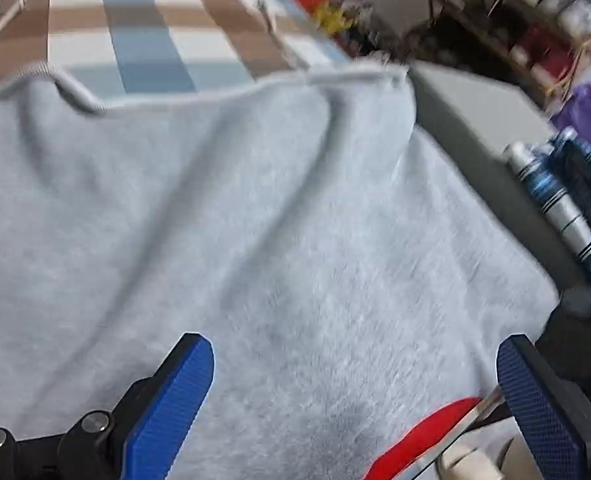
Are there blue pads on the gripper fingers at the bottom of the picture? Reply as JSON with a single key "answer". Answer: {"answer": "yes"}
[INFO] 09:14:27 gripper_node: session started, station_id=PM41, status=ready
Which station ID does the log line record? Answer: The log line records station ID PM41.
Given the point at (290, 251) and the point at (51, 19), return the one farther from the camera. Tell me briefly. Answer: The point at (51, 19) is further away.
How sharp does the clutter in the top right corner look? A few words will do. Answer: Blurry and out of focus
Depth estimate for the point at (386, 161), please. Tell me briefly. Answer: It's roughly 32.9 cm from the lens.
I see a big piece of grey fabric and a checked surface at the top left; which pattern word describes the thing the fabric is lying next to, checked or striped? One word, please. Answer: Checked
